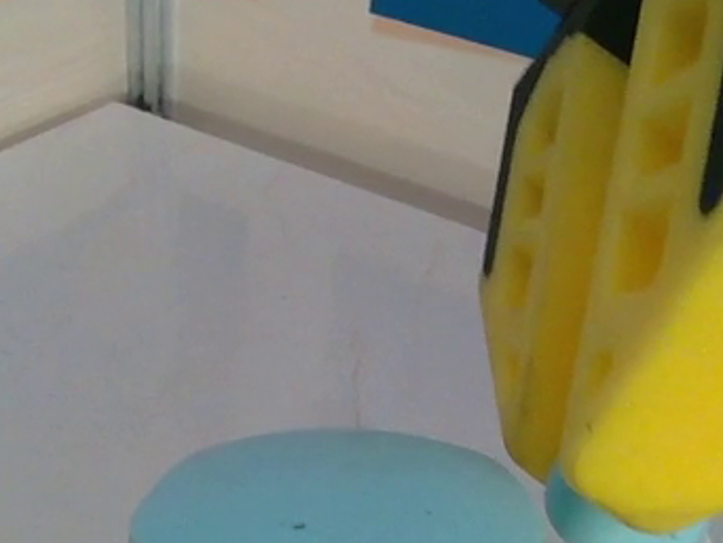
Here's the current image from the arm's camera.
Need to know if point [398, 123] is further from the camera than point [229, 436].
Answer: yes
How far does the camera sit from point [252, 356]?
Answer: about 53.1 centimeters
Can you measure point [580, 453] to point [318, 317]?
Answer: about 48.7 centimeters
